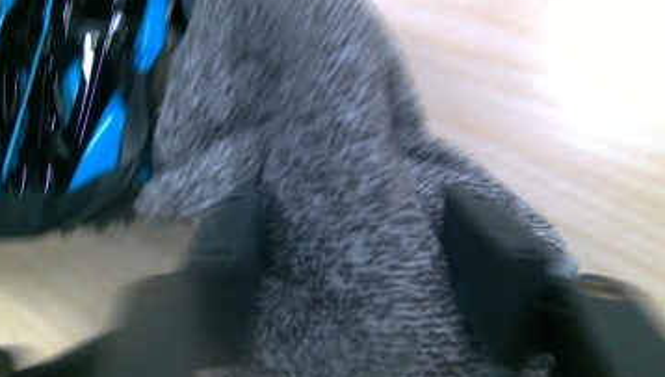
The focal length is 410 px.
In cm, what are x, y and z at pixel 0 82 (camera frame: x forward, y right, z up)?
(11.5, -9.8, 3.1)

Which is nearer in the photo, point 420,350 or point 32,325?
point 420,350

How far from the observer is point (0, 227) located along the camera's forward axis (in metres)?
0.095

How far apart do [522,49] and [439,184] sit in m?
0.091

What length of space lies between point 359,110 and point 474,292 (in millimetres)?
48

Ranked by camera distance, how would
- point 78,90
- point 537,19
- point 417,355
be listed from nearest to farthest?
point 417,355
point 78,90
point 537,19

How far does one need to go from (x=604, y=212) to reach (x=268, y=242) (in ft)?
0.363

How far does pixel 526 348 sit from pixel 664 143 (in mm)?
118

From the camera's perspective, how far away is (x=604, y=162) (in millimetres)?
141

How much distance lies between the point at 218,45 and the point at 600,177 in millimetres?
129

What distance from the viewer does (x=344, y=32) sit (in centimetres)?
10.0

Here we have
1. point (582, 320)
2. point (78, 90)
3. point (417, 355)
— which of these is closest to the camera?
point (582, 320)

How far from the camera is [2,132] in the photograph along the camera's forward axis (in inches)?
4.29

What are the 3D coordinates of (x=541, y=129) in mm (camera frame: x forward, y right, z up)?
(146, 74, 21)

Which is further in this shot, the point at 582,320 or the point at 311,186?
the point at 311,186

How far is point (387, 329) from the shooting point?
0.084 m

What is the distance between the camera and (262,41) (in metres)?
0.104

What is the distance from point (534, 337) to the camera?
7.1cm

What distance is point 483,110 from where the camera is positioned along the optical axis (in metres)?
0.149

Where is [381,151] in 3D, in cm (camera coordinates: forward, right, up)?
(9.5, 1.1, 0.9)

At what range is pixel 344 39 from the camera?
10.0 centimetres

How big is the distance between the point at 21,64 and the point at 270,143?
83 mm

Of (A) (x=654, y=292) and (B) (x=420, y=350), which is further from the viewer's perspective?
(A) (x=654, y=292)
